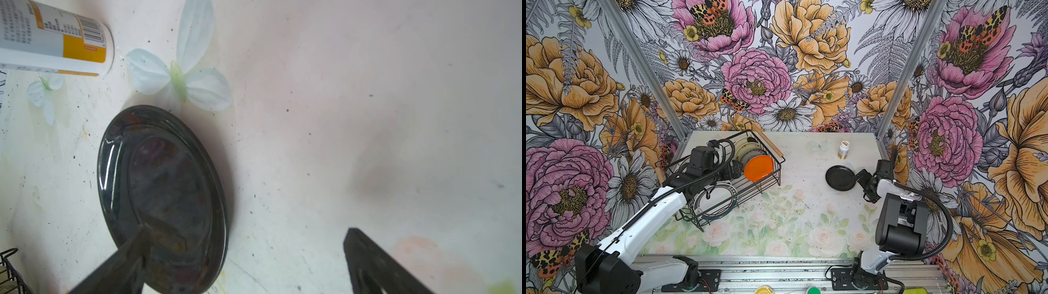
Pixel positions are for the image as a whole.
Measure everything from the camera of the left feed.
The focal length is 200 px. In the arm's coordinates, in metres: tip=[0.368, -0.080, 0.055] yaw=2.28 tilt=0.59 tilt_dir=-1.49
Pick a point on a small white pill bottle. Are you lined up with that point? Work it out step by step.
Small white pill bottle: at (40, 36)
Where the gripper would land: (277, 199)
Error right in the picture ≈ -0.163 m
Error up in the picture ≈ 0.105 m
Picture right, in the arm's axes = (cos(yaw), sin(yaw)) = (cos(2.28), sin(2.28)) = (-0.651, 0.759)
Picture up, in the arm's axes = (-sin(yaw), cos(yaw)) = (-0.759, -0.651)
Move = error right × picture right + error up × picture up = -0.163 × (-0.651, 0.759) + 0.105 × (-0.759, -0.651) = (0.026, -0.192) m
New position = tip + move = (0.368, -0.080) + (0.026, -0.192) = (0.394, -0.272) m
Distance to move = √(0.026² + (-0.192)²) = 0.194 m
Lined up (within 0.02 m)? 0.194 ≥ 0.02, so no
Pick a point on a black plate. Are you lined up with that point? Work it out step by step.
Black plate: at (160, 196)
Where the gripper would land: (277, 199)
Error right in the picture ≈ -0.106 m
Error up in the picture ≈ -0.019 m
Picture right, in the arm's axes = (cos(yaw), sin(yaw)) = (cos(2.28), sin(2.28)) = (-0.651, 0.759)
Picture up, in the arm's axes = (-sin(yaw), cos(yaw)) = (-0.759, -0.651)
Move = error right × picture right + error up × picture up = -0.106 × (-0.651, 0.759) + (-0.019) × (-0.759, -0.651) = (0.083, -0.068) m
New position = tip + move = (0.368, -0.080) + (0.083, -0.068) = (0.451, -0.148) m
Distance to move = √(0.083² + (-0.068)²) = 0.107 m
Lined up (within 0.02 m)? 0.107 ≥ 0.02, so no
